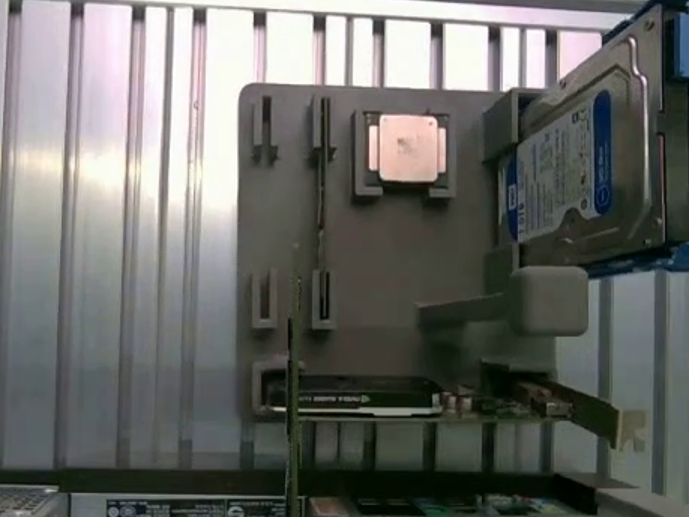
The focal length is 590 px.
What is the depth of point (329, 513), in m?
0.332
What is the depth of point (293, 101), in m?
0.382
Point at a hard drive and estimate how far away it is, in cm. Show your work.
Position in the image: (604, 185)
Edges: (604, 44), (604, 262)
Span in pixels = 262 - 44 = 218 px
Actual span ≈ 10.3 cm
Depth = focal length × actual span / span in pixels = 590 × 10.3 / 218 = 27.9 cm
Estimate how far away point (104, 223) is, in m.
0.379
